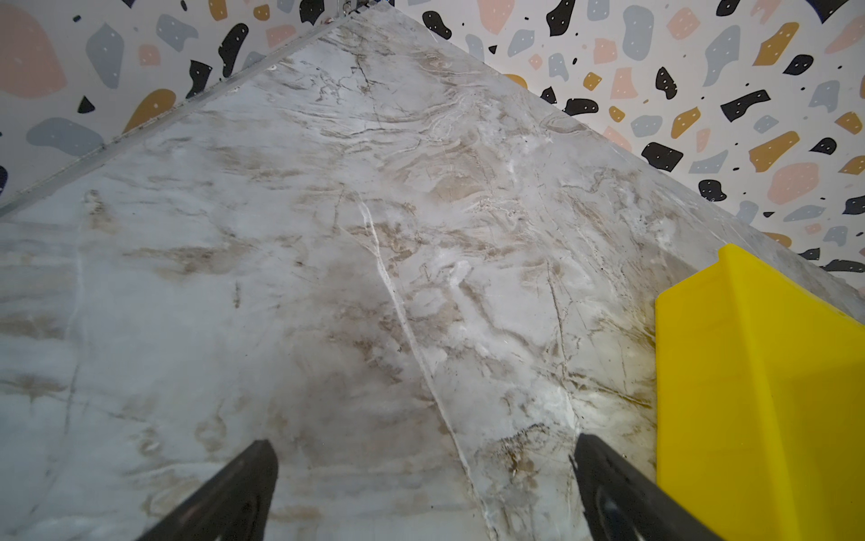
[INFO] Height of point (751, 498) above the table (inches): 2.6
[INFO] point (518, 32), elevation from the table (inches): 1.6
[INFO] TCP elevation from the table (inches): 3.7
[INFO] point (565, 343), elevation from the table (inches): 0.0
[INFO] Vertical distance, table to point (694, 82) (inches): 3.5
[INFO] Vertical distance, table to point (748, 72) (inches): 4.8
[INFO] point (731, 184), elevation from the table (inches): 0.7
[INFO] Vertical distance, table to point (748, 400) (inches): 2.8
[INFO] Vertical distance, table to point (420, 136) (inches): 0.0
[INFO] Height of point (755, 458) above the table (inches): 2.7
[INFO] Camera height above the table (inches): 7.7
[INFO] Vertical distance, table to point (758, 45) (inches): 5.6
